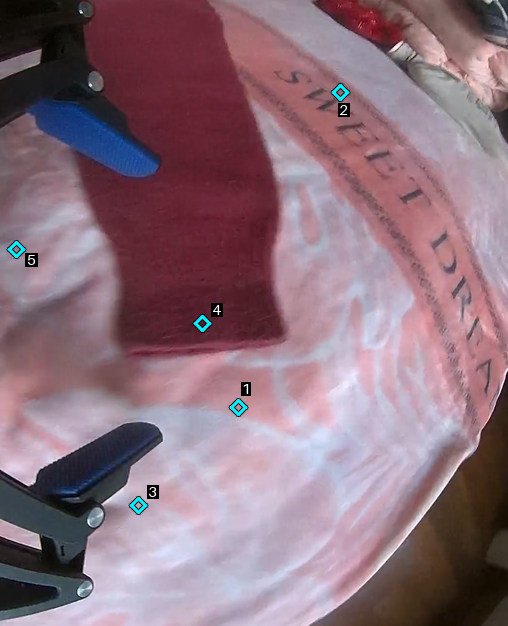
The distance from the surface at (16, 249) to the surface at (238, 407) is twelve centimetres.
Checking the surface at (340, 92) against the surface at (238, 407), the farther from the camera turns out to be the surface at (340, 92).
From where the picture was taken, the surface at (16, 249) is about ten centimetres away.
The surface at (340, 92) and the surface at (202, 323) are twenty-four centimetres apart.
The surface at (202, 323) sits twelve centimetres from the camera.
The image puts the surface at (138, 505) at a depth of nine centimetres.
